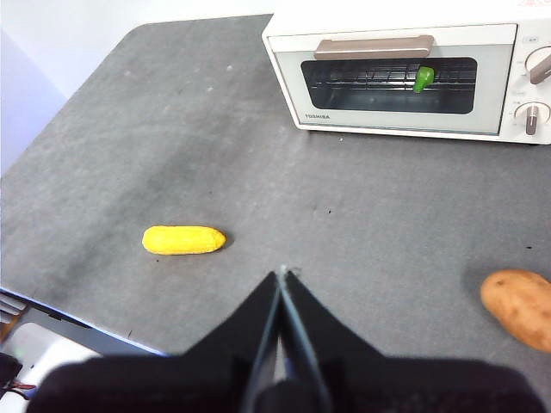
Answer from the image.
### Which is nearest the camera out of the table at (345, 214) and the spot at (166, 49)?
The table at (345, 214)

### what depth is the eggplant at (423, 80) at
No need to be exact.
Around 482 millimeters

### Now determine: the brown potato at (518, 306) or the oven at (404, 120), which is farther from the camera?
The oven

### How far do you reckon the corn cob at (182, 240) is from the eggplant at (423, 80)? No need to be exact.
Around 387 millimeters

### What's the camera depth reading for the spot at (96, 321)? No need to be exact.
Around 574 millimeters

### How far from the camera would you say the corn cob at (182, 240) is? No need to be exact.
Around 563 millimeters

### depth of the spot at (186, 14)
No need to be exact.
Around 1022 millimeters

### Estimate, in the real 3D scene, the distance from the oven at (404, 120) to the table at (345, 214). No need to be exact.
Around 156 millimeters

